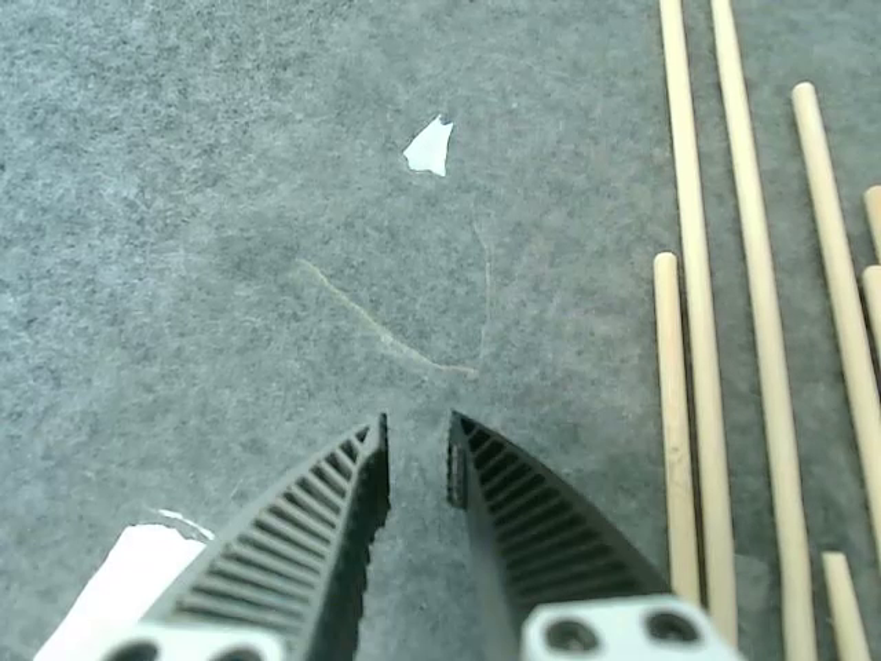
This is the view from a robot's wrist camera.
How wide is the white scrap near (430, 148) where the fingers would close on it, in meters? 0.011 meters
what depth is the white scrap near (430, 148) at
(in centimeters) 17.8 centimeters
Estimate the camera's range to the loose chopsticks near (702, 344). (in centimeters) 15.5 centimeters
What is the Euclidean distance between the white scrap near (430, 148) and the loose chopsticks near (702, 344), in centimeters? 9.1 centimeters
